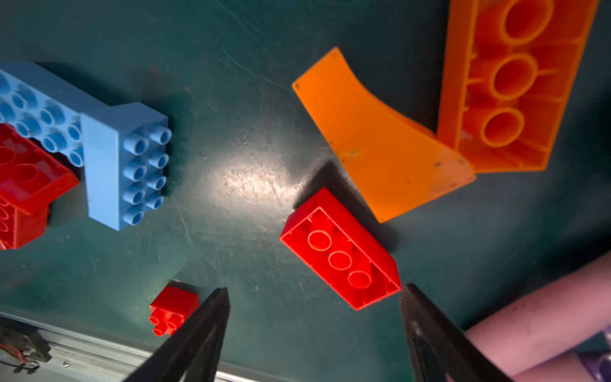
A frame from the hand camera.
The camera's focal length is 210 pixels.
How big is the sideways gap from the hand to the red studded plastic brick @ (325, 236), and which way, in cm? 1.2 centimeters to the right
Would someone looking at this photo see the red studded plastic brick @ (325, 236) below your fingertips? no
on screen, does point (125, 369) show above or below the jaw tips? below
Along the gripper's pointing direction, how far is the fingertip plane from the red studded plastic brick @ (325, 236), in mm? 29 millimeters
